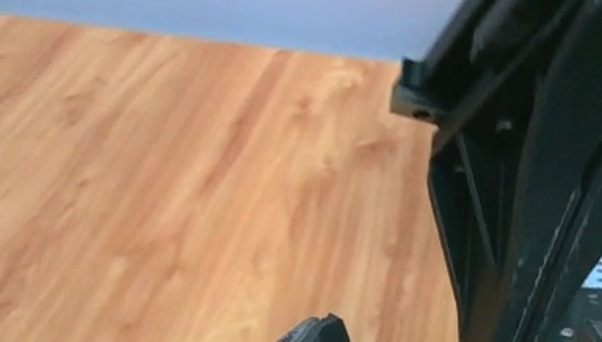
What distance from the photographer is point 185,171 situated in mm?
687

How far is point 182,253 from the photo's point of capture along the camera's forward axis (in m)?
0.607

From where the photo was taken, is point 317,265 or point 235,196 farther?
point 235,196

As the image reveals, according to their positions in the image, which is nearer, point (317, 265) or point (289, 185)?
point (317, 265)

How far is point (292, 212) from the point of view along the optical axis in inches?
25.01

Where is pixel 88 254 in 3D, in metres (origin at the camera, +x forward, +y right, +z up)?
(0.614, -0.173, -0.072)

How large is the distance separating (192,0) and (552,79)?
81.6 centimetres

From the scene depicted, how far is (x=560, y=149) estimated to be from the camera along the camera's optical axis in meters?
0.161

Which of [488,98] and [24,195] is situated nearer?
[488,98]

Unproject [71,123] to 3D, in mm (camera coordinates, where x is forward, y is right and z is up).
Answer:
(759, -223, 44)

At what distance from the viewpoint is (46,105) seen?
30.89 inches

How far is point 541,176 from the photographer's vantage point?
0.165 meters

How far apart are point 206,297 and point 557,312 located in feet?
1.380

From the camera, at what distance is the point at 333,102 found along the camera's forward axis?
2.499 ft

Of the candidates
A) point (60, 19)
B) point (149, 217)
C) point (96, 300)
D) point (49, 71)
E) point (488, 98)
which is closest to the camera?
point (488, 98)

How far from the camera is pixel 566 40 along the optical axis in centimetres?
14.7

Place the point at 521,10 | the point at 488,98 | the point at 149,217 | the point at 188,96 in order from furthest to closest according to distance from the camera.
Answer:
1. the point at 188,96
2. the point at 149,217
3. the point at 488,98
4. the point at 521,10

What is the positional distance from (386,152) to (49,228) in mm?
309

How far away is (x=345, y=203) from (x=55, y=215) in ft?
0.830

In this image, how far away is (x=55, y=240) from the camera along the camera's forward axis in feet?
2.069

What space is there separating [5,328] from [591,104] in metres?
0.519

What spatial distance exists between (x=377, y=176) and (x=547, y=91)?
1.674 feet

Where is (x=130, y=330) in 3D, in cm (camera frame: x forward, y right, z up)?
(54.9, -12.7, -12.3)
